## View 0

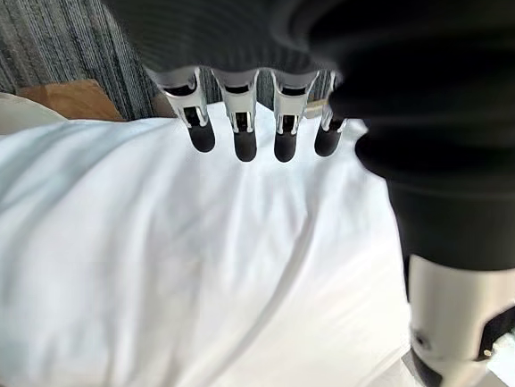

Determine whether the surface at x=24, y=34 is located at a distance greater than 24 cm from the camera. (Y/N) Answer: Y
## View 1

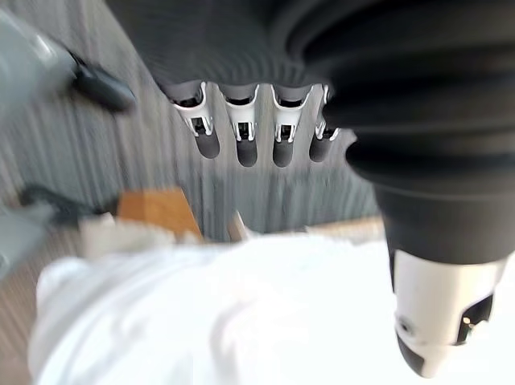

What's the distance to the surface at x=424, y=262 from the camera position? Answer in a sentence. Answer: It's 6 cm away.
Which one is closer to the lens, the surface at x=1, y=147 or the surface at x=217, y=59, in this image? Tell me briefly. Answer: The surface at x=217, y=59, I think.
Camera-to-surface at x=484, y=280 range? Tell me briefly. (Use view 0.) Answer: Maybe 6 cm.
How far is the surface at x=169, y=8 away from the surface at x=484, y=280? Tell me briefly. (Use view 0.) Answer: Estimated: 9 cm.
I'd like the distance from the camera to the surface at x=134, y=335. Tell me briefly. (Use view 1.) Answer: Roughly 21 cm.
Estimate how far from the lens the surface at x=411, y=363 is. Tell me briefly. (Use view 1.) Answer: Depth: 8 cm.
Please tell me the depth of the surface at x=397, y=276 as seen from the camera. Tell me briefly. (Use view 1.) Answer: Somewhere near 7 cm.
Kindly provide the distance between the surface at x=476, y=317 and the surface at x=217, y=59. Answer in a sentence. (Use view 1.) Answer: That's roughly 10 cm.
